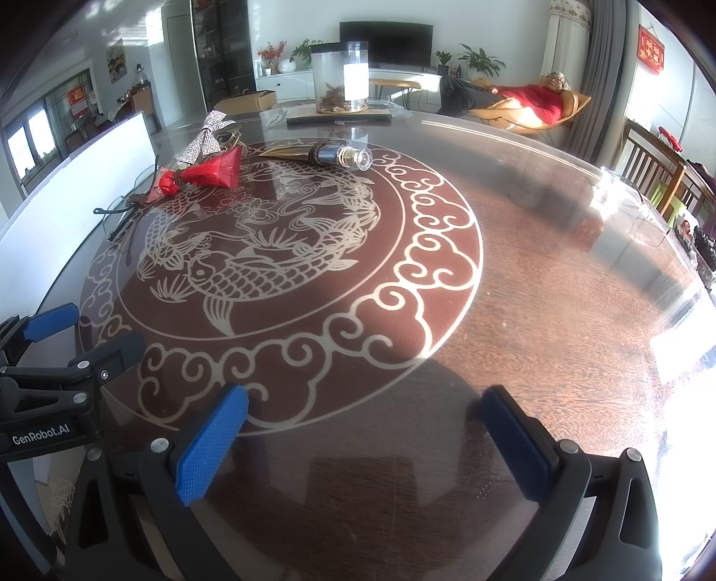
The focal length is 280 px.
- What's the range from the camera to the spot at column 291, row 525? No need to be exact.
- 8 centimeters
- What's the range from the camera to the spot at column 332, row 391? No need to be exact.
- 12 centimeters
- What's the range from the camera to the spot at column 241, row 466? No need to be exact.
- 9 centimeters
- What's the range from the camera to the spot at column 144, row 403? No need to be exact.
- 11 centimeters
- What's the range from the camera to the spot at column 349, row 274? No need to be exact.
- 16 centimeters
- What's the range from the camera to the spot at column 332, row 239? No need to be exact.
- 17 centimeters
